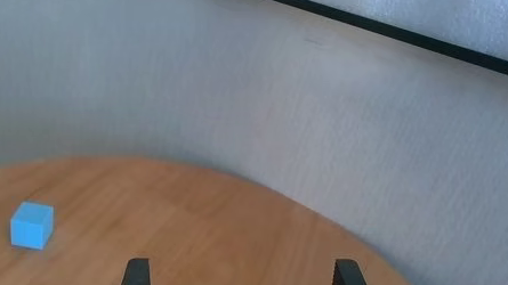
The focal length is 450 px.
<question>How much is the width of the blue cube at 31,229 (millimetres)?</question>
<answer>37 millimetres</answer>
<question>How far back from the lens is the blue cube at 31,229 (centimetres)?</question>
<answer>42.0 centimetres</answer>
